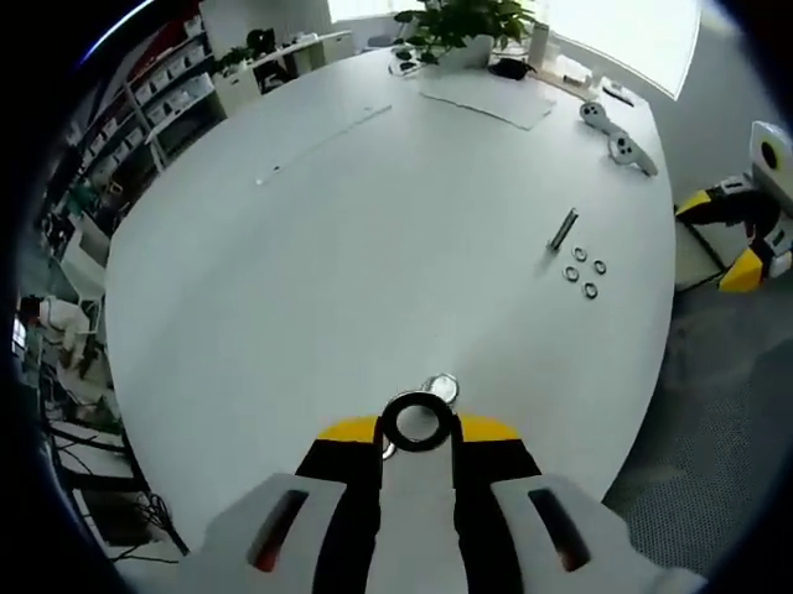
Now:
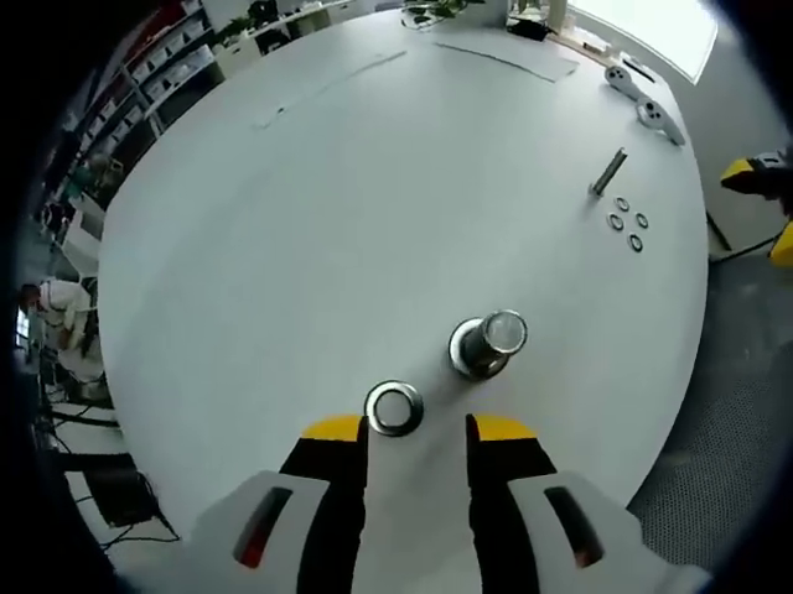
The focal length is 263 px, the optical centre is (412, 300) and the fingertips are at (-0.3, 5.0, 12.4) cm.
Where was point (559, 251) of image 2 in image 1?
[514, 308]
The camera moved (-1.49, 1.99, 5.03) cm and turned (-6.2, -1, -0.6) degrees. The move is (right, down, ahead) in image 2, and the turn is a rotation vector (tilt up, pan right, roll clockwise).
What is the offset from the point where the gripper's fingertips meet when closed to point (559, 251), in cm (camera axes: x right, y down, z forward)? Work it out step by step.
Same point in image 1: (514, 308)
Lens distortion: too large to triangulate
Depth ≈ 17.6 cm
Right of the camera ≈ 11.2 cm
Down from the camera ≈ -3.7 cm
Offset = (right, down, depth) − fingertips = (11.2, -3.7, 17.6) − (-0.3, 5.0, 12.4) = (11.5, -8.7, 5.2) cm
Between the fingers? no
